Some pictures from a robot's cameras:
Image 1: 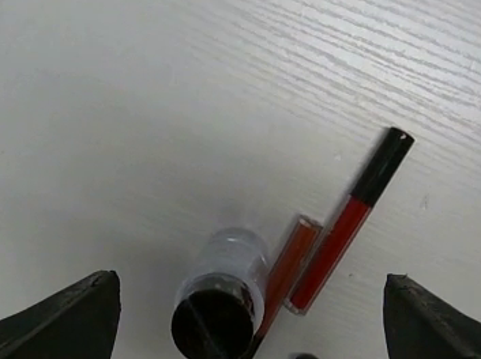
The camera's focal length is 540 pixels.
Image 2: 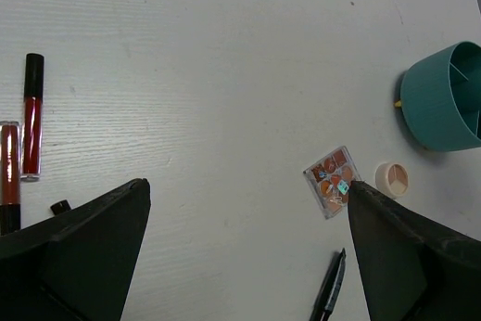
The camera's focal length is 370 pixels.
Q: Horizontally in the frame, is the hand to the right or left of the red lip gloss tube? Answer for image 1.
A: Left.
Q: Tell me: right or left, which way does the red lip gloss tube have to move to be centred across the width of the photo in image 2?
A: Right.
